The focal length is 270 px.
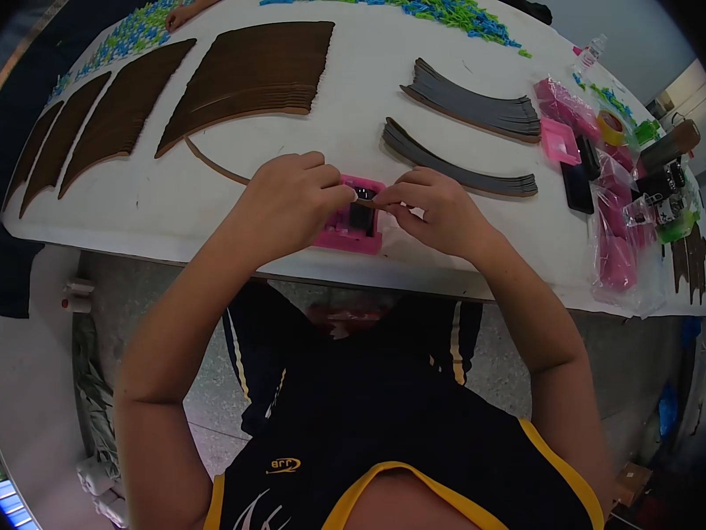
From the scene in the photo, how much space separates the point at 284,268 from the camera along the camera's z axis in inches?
16.74

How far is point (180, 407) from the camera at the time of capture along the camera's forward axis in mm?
233

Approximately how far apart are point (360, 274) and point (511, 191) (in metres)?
0.304

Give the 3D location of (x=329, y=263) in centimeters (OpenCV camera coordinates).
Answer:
(-3.6, -0.3, 41.4)

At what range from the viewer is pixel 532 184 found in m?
0.399

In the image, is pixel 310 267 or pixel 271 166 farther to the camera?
pixel 310 267

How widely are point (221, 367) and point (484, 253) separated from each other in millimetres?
1095

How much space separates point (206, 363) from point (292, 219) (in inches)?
41.93

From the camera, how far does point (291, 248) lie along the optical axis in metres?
0.253

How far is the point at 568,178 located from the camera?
40.2cm

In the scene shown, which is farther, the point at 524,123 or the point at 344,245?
the point at 524,123

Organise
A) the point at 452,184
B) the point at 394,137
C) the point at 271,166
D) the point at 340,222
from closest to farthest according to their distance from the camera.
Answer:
the point at 271,166 < the point at 452,184 < the point at 340,222 < the point at 394,137

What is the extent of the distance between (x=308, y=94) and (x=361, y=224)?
0.264 meters

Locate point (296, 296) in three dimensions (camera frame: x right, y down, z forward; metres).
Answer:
(-0.226, 0.125, 1.057)

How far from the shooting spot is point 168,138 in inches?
14.60

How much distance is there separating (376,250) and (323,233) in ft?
0.245

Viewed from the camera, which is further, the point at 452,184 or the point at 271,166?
the point at 452,184

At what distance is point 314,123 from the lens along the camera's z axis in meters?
0.405

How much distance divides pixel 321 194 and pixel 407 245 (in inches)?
7.24

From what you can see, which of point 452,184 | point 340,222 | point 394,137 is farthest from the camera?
point 394,137

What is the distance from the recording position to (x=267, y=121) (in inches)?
15.49

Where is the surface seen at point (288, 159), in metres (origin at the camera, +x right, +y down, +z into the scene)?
(-0.063, -0.105, 0.249)

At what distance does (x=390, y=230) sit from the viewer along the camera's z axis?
0.379 metres
